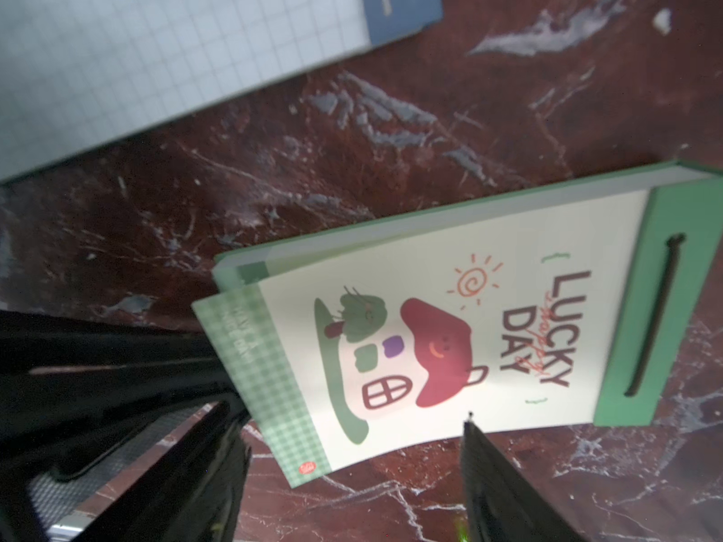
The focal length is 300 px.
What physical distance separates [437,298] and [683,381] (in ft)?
0.432

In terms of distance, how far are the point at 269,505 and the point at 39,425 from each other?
6.41 inches

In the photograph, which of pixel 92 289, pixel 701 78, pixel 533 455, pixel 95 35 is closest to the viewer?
pixel 95 35

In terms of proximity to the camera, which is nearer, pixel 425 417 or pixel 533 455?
pixel 425 417

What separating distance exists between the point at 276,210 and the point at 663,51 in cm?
11.4

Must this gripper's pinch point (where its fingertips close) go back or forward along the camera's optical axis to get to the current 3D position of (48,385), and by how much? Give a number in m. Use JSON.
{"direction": "back", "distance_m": 0.033}

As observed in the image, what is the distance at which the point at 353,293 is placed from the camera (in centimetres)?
9.6

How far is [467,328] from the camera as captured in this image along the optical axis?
0.103 m

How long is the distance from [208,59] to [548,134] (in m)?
0.093

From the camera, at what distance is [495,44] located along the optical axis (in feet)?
0.262

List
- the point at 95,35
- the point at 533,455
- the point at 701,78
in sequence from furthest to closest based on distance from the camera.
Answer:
the point at 533,455 → the point at 701,78 → the point at 95,35

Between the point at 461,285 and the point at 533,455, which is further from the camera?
the point at 533,455

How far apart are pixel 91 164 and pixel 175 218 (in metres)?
0.027

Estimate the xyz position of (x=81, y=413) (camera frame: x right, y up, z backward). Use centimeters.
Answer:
(-6.0, -2.8, -6.3)

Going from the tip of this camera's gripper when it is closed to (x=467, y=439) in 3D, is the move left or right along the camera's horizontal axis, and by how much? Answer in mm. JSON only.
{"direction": "right", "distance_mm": 34}

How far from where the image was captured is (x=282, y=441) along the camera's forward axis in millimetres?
114

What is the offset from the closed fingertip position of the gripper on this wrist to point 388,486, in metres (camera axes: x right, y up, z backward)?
(0.018, -0.065, -0.080)

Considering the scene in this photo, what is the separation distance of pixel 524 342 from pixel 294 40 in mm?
108

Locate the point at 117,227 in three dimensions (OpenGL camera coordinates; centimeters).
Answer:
(-8.3, 1.4, -10.0)

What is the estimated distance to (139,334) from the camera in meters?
0.095

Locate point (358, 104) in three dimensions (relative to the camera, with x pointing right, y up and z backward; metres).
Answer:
(-0.001, 0.044, -0.085)

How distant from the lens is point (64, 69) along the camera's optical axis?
0.222 feet

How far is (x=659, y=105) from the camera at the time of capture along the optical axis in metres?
0.088

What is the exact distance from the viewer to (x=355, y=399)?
11.5 cm

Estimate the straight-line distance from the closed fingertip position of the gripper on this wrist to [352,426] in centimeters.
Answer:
2.8

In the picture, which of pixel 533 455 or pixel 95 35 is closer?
pixel 95 35

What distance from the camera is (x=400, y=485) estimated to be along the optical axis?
6.94 inches
